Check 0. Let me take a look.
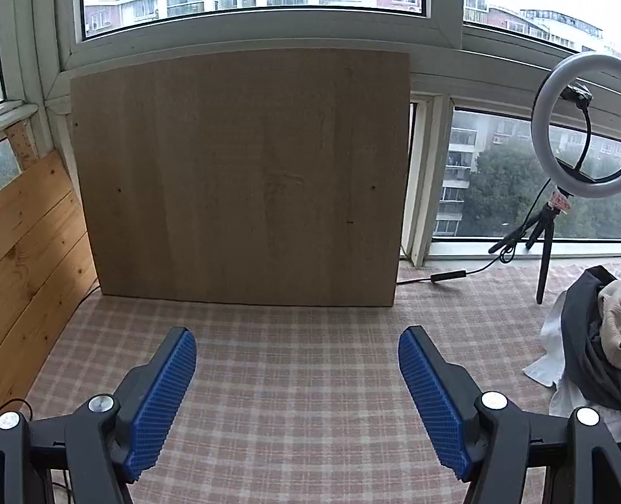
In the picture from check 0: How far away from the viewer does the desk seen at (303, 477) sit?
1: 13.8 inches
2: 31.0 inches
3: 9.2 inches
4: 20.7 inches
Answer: 1
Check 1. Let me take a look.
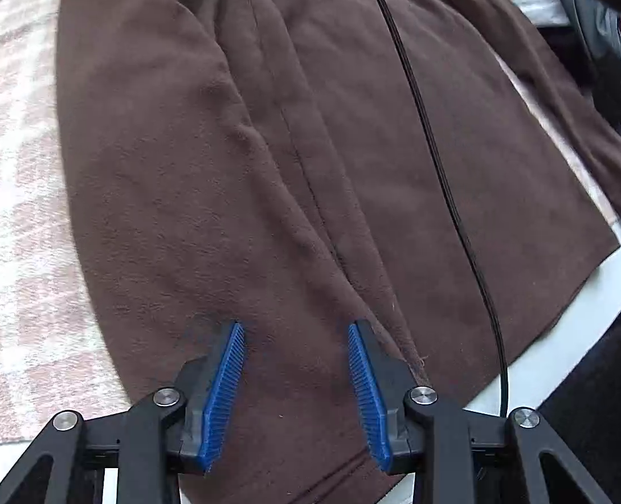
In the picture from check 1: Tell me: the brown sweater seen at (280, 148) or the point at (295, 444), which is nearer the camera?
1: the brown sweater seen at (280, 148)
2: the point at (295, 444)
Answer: 2
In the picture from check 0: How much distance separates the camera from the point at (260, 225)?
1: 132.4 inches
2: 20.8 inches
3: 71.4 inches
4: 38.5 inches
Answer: 2
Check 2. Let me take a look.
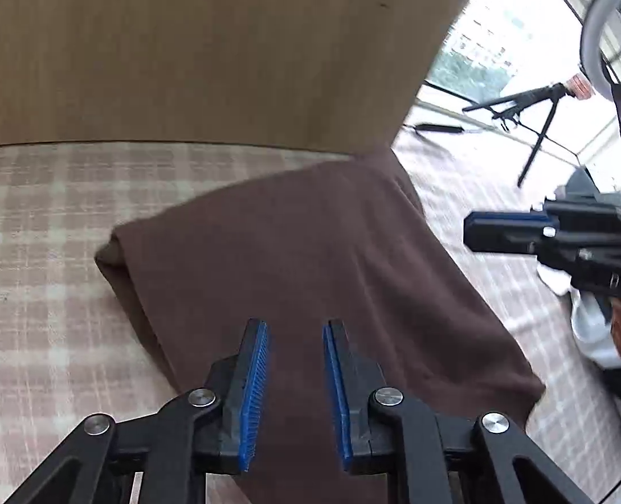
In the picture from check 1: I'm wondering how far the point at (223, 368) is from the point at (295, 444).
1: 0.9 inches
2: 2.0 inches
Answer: 2
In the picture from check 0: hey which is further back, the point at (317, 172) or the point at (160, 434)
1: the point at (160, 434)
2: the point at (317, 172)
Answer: 2
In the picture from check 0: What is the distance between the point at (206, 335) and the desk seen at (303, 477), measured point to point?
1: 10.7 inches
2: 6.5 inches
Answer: 1
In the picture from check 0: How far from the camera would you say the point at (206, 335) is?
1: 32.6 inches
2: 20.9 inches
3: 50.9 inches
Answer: 2
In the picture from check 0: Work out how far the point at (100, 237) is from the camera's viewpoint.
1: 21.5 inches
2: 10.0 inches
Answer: 1
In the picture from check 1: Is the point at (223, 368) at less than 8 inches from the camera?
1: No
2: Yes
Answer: 2
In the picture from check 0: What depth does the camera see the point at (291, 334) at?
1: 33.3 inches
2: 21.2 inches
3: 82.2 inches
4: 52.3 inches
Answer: 2
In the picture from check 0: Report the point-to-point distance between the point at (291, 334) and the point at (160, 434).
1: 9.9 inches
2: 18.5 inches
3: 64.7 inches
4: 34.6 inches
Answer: 2
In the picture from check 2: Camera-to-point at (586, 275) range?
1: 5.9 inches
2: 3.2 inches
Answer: 1
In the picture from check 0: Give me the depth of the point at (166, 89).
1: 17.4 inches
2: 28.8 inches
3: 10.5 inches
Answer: 1
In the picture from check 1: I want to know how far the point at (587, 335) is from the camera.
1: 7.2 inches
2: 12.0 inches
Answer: 1
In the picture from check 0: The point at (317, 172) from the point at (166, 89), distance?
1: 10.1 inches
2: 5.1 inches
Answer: 1
